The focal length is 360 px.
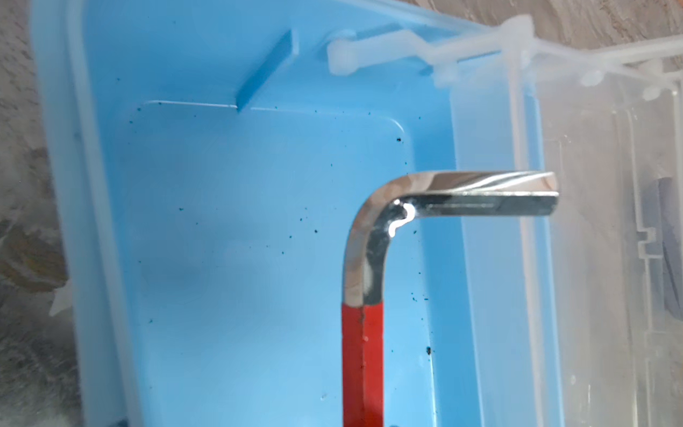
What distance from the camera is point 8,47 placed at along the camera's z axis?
12.5 centimetres

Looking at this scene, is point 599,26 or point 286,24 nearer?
point 286,24

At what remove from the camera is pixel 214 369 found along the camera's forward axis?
0.142 m

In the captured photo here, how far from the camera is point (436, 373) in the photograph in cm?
19.3

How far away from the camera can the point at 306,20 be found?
111mm

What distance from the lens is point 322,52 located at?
130 millimetres

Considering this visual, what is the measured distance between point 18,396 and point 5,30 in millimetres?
108

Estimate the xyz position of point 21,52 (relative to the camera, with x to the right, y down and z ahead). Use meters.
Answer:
(-0.102, -0.048, 0.127)

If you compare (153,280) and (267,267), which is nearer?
(153,280)

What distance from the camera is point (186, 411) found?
136 millimetres

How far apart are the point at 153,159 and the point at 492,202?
11.9 centimetres

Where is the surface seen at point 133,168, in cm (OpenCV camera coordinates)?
(-7.4, -1.5, 13.6)

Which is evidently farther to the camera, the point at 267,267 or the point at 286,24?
the point at 267,267

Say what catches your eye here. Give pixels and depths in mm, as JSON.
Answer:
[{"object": "red-sleeved L-shaped steel hex key", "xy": [363, 349], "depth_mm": 82}]

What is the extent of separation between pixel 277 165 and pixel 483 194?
10.1 centimetres

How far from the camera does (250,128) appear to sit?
0.157 m

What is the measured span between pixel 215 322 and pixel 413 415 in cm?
11.6

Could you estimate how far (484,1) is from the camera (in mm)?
250
